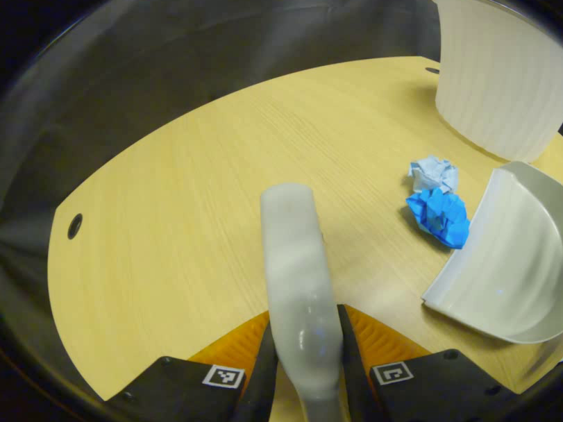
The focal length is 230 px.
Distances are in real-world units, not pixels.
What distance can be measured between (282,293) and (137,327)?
176mm

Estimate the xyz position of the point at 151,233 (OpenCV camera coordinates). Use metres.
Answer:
(-0.150, 0.029, 0.223)

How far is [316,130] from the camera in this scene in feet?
0.88

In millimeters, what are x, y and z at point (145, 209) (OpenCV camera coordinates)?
(-176, -1, 249)

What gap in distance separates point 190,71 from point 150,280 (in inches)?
16.21

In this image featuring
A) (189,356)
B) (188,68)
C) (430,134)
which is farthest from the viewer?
(188,68)

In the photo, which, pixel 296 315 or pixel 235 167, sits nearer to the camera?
pixel 296 315

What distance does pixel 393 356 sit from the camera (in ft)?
0.22

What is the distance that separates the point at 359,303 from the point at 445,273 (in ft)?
0.25

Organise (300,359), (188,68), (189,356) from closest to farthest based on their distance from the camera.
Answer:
(300,359) → (189,356) → (188,68)

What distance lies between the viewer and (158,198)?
0.25m

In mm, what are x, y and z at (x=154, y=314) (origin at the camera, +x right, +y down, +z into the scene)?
(-125, 111, 166)

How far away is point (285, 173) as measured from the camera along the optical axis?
233mm

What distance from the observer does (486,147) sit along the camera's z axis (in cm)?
18.4

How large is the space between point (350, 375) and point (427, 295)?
106 millimetres

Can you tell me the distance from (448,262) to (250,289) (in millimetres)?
164

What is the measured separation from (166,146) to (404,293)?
0.40m

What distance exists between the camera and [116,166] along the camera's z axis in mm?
343

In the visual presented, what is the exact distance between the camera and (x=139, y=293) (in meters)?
0.18

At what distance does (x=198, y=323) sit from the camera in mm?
156

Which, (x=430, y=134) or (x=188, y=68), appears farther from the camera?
(x=188, y=68)

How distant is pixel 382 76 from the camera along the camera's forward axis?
1.179 feet

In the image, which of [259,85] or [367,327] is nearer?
[367,327]
